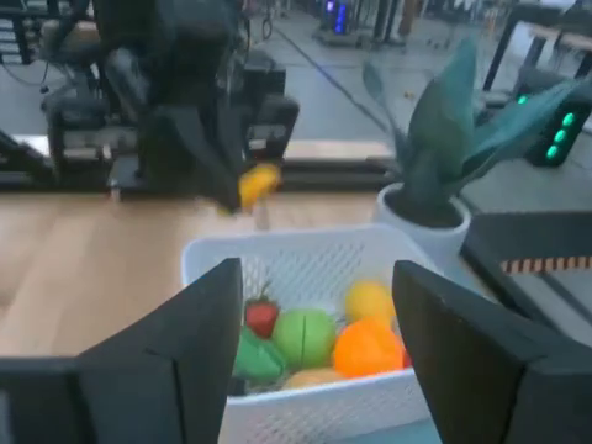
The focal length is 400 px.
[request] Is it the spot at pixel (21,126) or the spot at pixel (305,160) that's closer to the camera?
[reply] the spot at pixel (305,160)
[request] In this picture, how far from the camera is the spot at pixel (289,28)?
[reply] 16.1 ft
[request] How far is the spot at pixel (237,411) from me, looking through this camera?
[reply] 0.7 ft
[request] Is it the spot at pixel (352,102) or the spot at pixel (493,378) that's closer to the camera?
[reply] the spot at pixel (493,378)
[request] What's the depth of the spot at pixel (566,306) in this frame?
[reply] 5.6 ft
